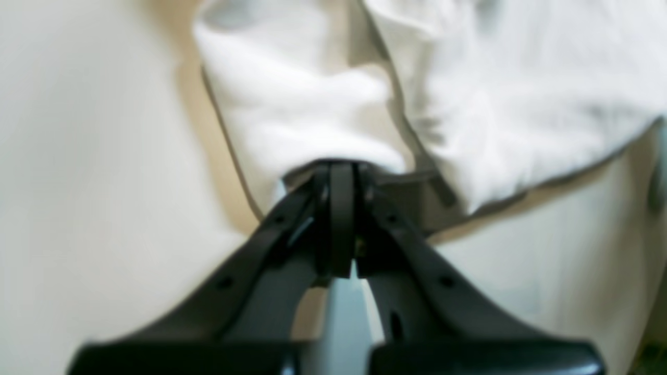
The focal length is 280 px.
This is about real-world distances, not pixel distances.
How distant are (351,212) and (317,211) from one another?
0.012 meters

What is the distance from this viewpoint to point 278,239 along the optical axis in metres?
0.078

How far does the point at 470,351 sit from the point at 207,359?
3.5 cm

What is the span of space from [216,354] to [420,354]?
27 mm

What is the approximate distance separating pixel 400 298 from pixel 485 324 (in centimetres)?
2.4

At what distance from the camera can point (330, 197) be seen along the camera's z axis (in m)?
0.101

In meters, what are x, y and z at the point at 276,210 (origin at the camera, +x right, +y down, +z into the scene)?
(-0.020, 0.006, 0.091)

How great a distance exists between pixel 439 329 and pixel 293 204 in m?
0.056

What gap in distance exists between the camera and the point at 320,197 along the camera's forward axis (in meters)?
0.097

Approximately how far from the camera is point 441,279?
6.4 cm

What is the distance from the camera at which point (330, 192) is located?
102mm

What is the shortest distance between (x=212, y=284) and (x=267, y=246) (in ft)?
0.053

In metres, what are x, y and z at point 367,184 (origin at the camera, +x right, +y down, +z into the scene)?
(0.010, -0.002, 0.103)

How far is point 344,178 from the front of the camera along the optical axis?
0.350 ft

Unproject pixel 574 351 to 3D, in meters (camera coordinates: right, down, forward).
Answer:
(0.033, 0.022, 0.039)

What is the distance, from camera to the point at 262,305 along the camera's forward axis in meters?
0.067

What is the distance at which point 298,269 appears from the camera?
8.8cm

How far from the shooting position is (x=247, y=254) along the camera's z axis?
7.2 centimetres
